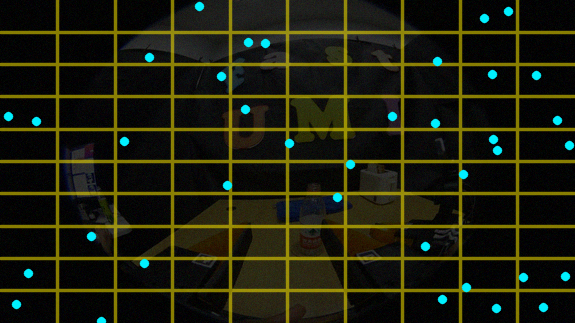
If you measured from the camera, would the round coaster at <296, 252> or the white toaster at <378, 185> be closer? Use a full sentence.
Comparing how far the round coaster at <296, 252> and the white toaster at <378, 185> are from the camera, the nearer is the round coaster.
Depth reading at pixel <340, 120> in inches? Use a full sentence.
Seen from the camera, pixel <340, 120> lies at a depth of 27.4 inches.
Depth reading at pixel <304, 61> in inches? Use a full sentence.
Pixel <304, 61> appears at a camera distance of 27.7 inches.
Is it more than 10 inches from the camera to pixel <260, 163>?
Yes
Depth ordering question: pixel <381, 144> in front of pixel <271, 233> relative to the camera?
No
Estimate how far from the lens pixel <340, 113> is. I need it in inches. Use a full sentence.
From the viewpoint of this photo, pixel <340, 113> is 27.2 inches away.
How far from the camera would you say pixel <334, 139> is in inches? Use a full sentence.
In camera coordinates, pixel <334, 139> has a depth of 27.9 inches.
